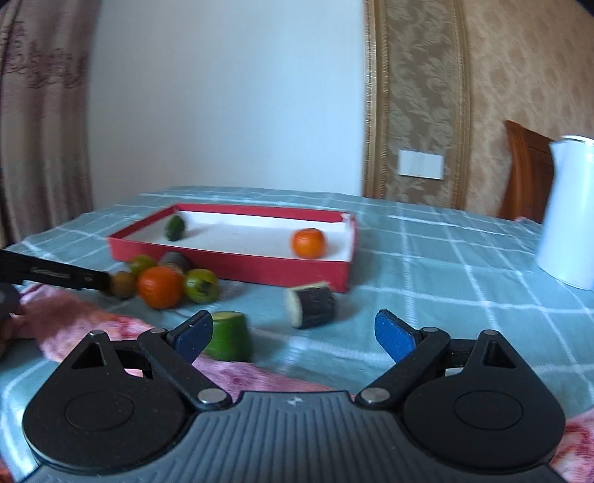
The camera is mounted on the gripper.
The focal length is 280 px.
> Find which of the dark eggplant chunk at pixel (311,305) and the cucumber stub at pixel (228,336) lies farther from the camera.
the dark eggplant chunk
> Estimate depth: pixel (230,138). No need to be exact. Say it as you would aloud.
ninety-five centimetres
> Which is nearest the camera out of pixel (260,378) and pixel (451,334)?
pixel (260,378)
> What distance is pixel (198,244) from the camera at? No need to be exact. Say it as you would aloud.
thirty-eight centimetres
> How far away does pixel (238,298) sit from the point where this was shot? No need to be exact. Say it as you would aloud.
twenty-six centimetres
